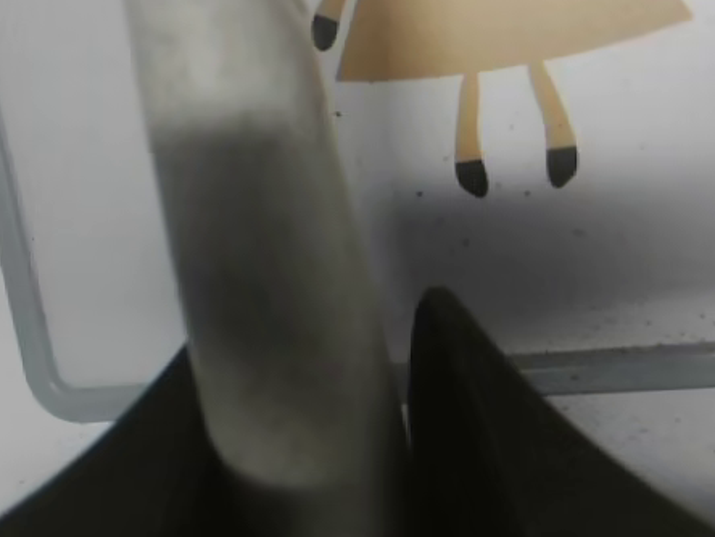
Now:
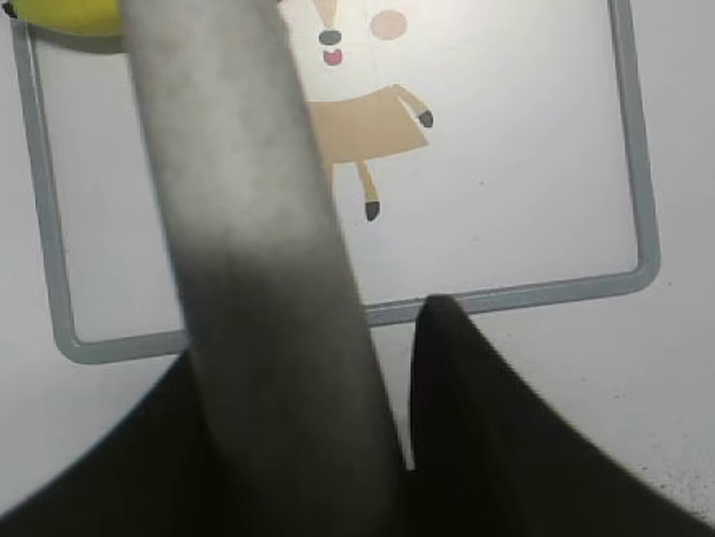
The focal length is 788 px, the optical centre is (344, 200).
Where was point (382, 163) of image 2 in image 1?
[585, 64]
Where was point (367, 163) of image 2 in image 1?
[552, 67]
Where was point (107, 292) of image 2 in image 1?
[93, 310]
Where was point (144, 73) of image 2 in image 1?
moved
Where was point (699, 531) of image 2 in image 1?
on the gripper
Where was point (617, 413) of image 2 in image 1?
out of view
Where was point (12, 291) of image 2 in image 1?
out of view
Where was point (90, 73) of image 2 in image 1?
out of view
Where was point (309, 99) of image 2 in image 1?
out of view
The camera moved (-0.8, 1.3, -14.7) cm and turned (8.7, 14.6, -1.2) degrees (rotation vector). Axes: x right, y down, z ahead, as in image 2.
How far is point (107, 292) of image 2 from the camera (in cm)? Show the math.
Same point in image 1: (93, 310)
Lens distortion: small
Without the rotation = (93, 310) rotated by (-8.7, -14.6, 1.2) degrees = (-173, 451)
Shift in x = -173 − 107 = -280 px
Pixels from centre = -173 − 344 = -517 px
Depth = (focal length × move right − pixels from centre × move ahead) ÷ shift = (788 × (-0.8) − (-517) × (-14.7)) ÷ (-280) = (-630.4 − 7599.9) ÷ (-280) = -8230.3 ÷ (-280) = 29.4 cm
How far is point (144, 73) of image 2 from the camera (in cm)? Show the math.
Same point in image 1: it moved, so can't triangulate
Estimated depth ≈ 8.3 cm
